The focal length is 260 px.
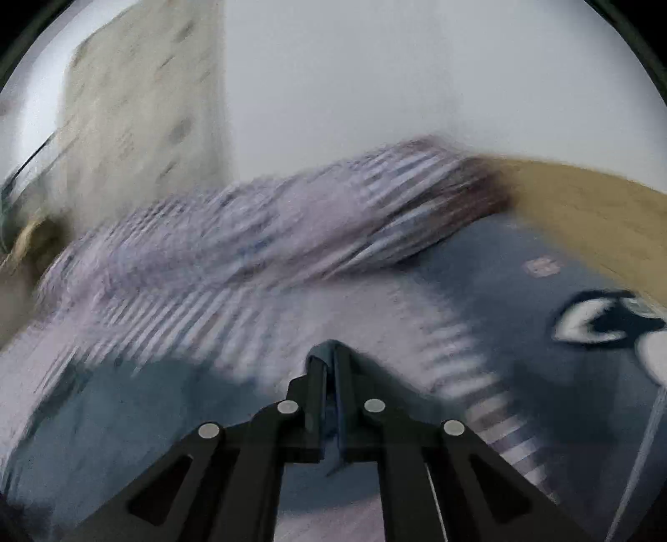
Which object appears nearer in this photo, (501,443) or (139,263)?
(501,443)

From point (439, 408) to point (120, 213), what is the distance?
5.168 feet

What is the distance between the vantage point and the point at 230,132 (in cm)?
90.2

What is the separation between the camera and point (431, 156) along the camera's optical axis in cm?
58.0

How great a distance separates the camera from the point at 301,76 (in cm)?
80.3

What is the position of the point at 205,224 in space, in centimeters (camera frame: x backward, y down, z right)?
(-63.0, -17.0, -34.2)

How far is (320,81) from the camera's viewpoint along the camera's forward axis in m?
0.82

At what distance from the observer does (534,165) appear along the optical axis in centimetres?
49.5

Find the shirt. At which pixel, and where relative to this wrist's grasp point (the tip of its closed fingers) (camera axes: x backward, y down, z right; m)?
(125, 409), offset (-0.147, 0.159, -0.328)

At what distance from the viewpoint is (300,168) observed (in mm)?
998

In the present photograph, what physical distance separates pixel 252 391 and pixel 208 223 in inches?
19.21

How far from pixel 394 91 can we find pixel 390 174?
610 mm

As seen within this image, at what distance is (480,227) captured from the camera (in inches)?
22.00

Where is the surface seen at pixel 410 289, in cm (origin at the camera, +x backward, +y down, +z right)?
(-59.3, 0.5, 19.2)

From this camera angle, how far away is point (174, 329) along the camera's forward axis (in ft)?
1.58

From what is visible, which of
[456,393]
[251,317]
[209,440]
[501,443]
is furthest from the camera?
[251,317]

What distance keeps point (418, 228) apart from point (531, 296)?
357mm

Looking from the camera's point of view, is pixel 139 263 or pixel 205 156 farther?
pixel 205 156
